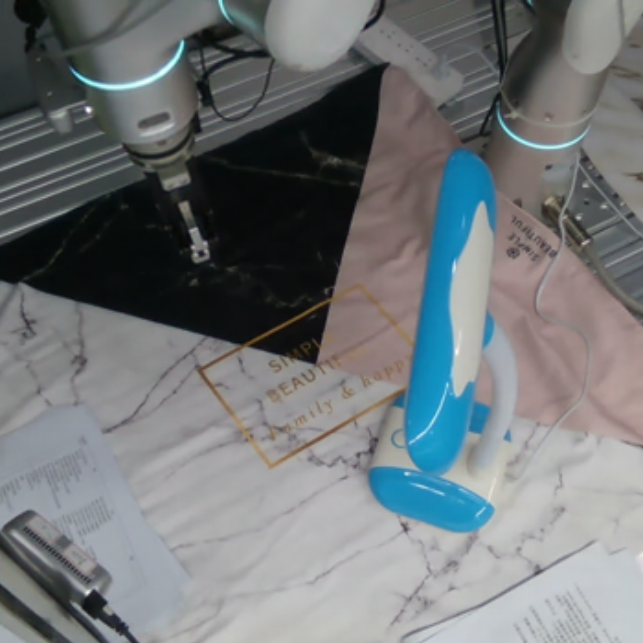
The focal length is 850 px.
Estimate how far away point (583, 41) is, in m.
0.94
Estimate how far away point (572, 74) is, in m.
1.00
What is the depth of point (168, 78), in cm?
72.0
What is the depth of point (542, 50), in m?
0.99
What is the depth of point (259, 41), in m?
0.66
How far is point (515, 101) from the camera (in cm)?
107.2
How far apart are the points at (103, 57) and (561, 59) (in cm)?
55.0
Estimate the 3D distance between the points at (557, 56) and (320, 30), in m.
0.44
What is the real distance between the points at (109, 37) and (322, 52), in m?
0.17
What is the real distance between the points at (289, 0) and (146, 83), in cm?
16.1
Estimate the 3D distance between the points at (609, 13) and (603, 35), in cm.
3.3
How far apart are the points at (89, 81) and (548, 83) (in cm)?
55.9
